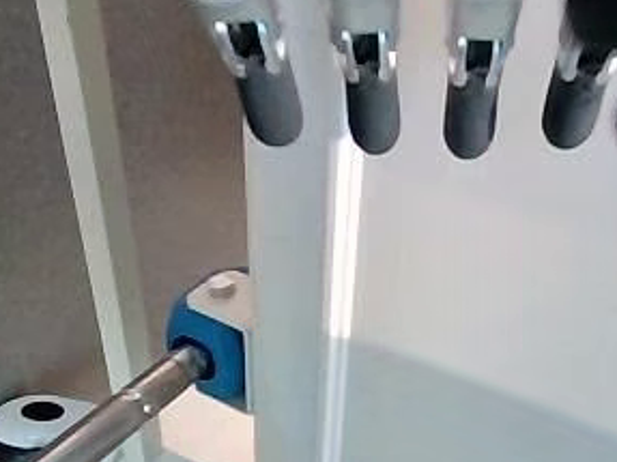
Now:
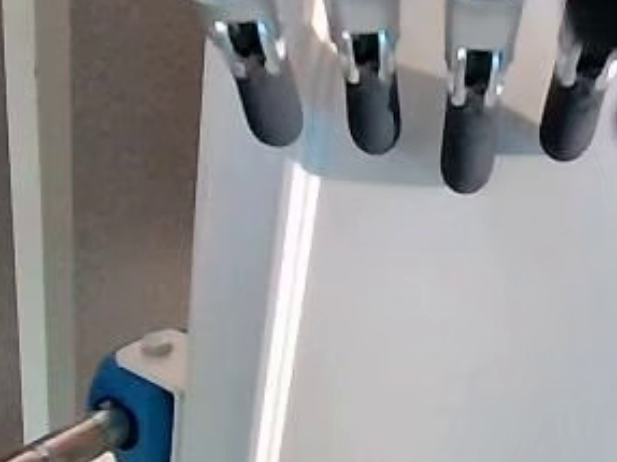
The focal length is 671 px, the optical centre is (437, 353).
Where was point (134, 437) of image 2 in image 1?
[211, 369]
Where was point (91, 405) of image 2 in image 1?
[169, 343]
